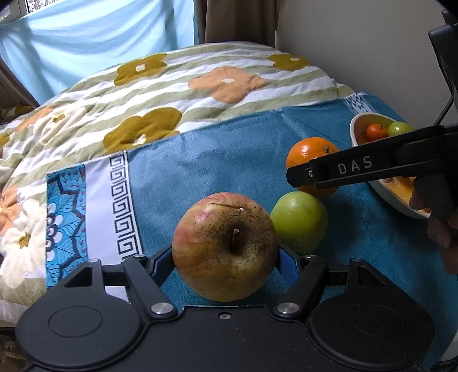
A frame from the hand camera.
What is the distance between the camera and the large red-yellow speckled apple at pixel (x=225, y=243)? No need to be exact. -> Close to 12 cm.
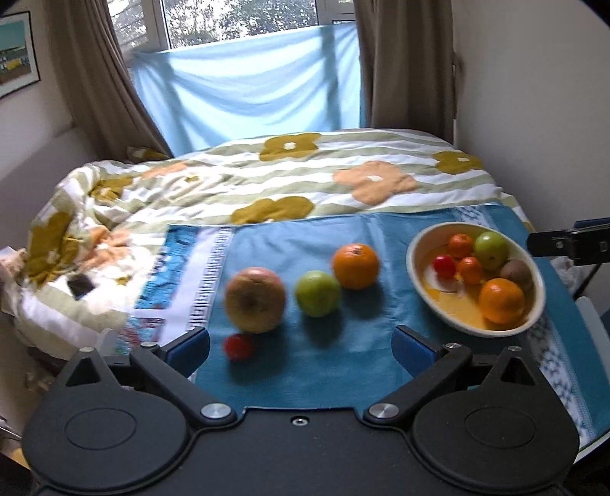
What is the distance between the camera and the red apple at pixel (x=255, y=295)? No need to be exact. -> Close to 29 cm.
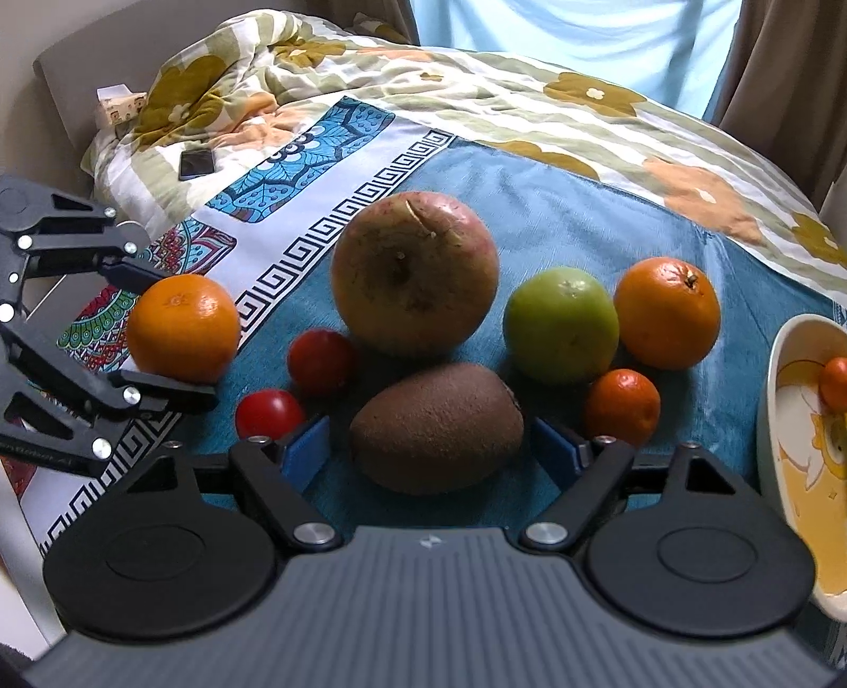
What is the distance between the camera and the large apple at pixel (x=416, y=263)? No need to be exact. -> Close to 15 cm.
